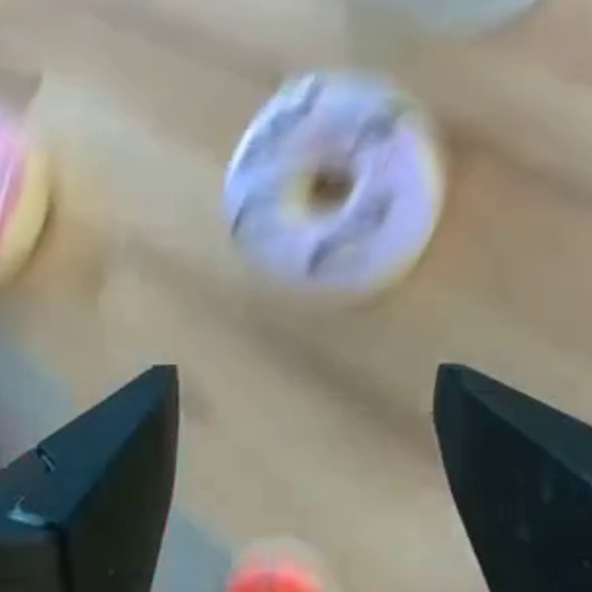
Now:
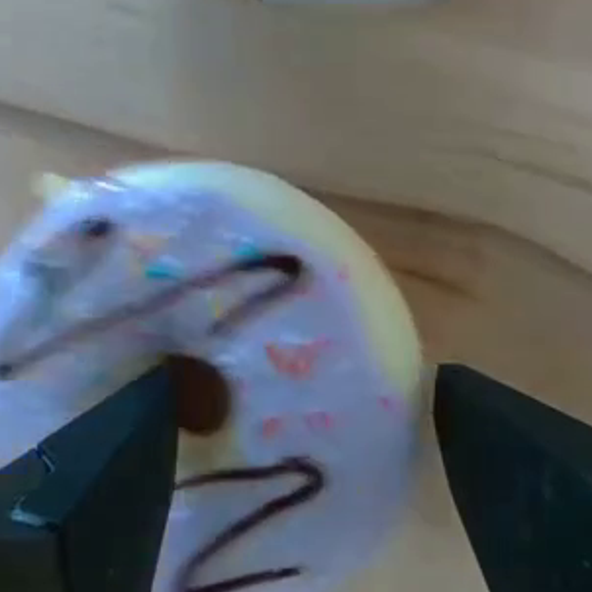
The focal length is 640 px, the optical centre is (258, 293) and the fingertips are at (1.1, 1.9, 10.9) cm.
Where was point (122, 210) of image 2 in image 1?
[326, 79]
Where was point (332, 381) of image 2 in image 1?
[397, 176]
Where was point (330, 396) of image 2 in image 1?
[395, 182]
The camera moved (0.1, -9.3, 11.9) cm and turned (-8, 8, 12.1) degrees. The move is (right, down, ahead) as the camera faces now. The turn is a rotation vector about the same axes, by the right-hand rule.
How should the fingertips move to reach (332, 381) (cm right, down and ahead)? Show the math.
Match in image 1: (397, 176)
Lens distortion: small
Without the rotation = (397, 176) rotated by (8, -8, -12.1) degrees = (272, 66)
Parallax in y = 66 - 381 = -315 px
Pixels from centre = 66 - 293 = -227 px
Depth = (focal length · move down - pixels from centre · move ahead) / parallax = (640 · (-9.3) - (-227) · 11.9) / (-315) = (-5952 - (-2701.3)) / (-315) = -3250.7 / (-315) = 10.3 cm
Right of the camera = (x - centre x) · depth / focal length = (332 - 258) · 10.3 / 640 = 1.2 cm
Down from the camera = (y - centre y) · depth / focal length = (381 - 293) · 10.3 / 640 = 1.4 cm
From the fingertips = (right, down, depth) - fingertips = (1.2, 1.4, 10.3) - (1.1, 1.9, 10.9) = (0.1, -0.5, -0.6) cm
If I closed now, would that point be between the fingertips? yes
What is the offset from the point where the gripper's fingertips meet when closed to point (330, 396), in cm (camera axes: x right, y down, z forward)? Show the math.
Match in image 1: (395, 182)
Lens distortion: small
Without the rotation = (395, 182) rotated by (8, -8, -12.1) degrees = (271, 73)
Parallax in y = 73 - 396 = -323 px
Pixels from centre = 73 - 293 = -220 px
Depth = (focal length · move down - pixels from centre · move ahead) / parallax = (640 · (-9.3) - (-220) · 11.9) / (-323) = (-5952 - (-2618)) / (-323) = -3334 / (-323) = 10.3 cm
Right of the camera = (x - centre x) · depth / focal length = (330 - 258) · 10.3 / 640 = 1.2 cm
Down from the camera = (y - centre y) · depth / focal length = (396 - 293) · 10.3 / 640 = 1.7 cm
From the fingertips = (right, down, depth) - fingertips = (1.2, 1.7, 10.3) - (1.1, 1.9, 10.9) = (0.1, -0.2, -0.6) cm
If I closed now, would that point be between the fingertips? yes
